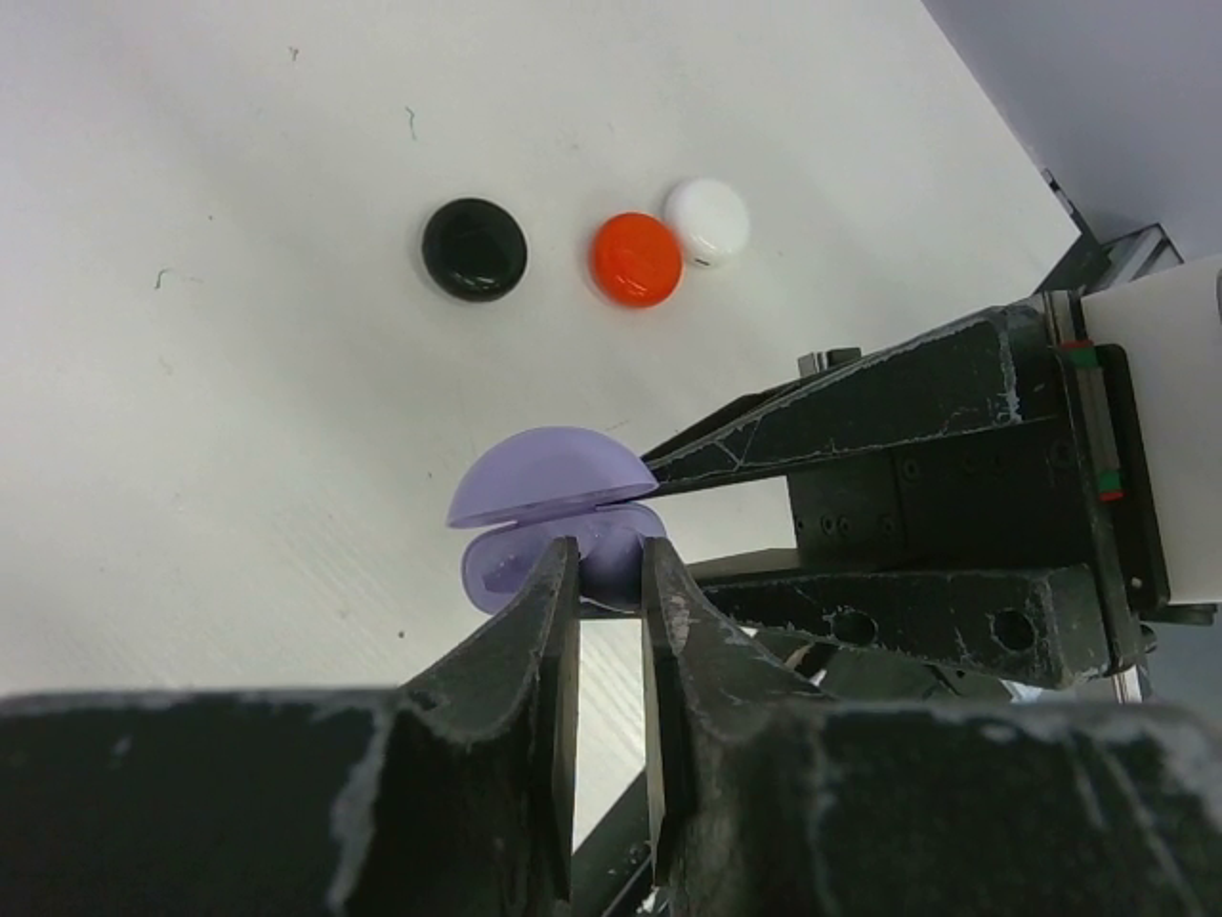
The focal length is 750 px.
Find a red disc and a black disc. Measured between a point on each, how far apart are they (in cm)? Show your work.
Red disc: at (634, 256), depth ≈ 37.2 cm
Black disc: at (472, 247), depth ≈ 34.3 cm
Difference in the image plane ≈ 7.5 cm
Depth difference = 37.2 - 34.3 = 2.9 cm
Total distance = √(difference in the image plane² + depth difference²) = √(7.5² + 2.9²) = 8.0 cm
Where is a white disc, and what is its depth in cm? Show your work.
Position in the image: (707, 214)
Edges: (687, 182), (731, 256)
Size in pixels = √((731 - 687)² + (256 - 182)²) = 86 px
Actual size ≈ 4.5 cm
Distance from the camera = focal length · actual size / size in pixels = 750 · 4.5 / 86 = 39.2 cm
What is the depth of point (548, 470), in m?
0.15
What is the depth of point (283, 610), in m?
0.31
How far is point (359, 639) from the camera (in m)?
0.32
